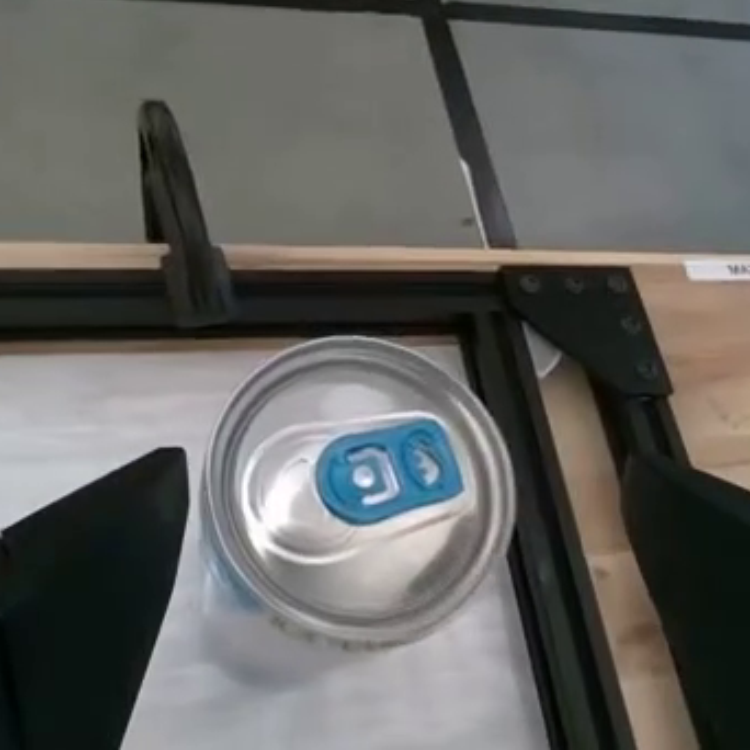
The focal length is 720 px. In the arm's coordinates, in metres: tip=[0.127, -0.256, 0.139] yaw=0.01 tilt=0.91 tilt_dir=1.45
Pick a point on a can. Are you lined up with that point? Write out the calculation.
Can: at (358, 494)
Going straight down, the gripper lands at: (391, 515)
Error right in the image ≈ -0.006 m
Error up in the image ≈ 0.004 m
Image right, in the arm's axes = (cos(yaw), sin(yaw)) = (cos(0.01), sin(0.01)) = (1.000, 0.010)
Image up, in the arm's axes = (-sin(yaw), cos(yaw)) = (-0.010, 1.000)
Move = error right · image right + error up · image up = -0.006 · (1.000, 0.010) + 0.004 · (-0.010, 1.000) = (-0.006, 0.004) m
Goal = tip + move = (0.127, -0.256) + (-0.006, 0.004) = (0.121, -0.252) m
Distance to move = √((-0.006)² + 0.004²) = 0.007 m
Lined up (within 0.02 m)? 0.007 < 0.02, so yes
